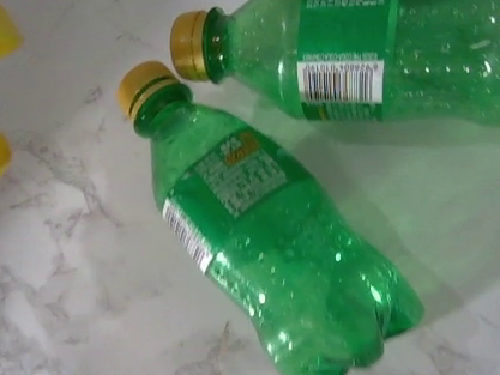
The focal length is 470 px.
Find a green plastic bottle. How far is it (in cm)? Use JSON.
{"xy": [258, 224], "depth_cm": 17.2}
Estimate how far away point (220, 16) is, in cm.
20.3
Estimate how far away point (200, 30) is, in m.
0.20
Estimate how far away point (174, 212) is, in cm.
18.9
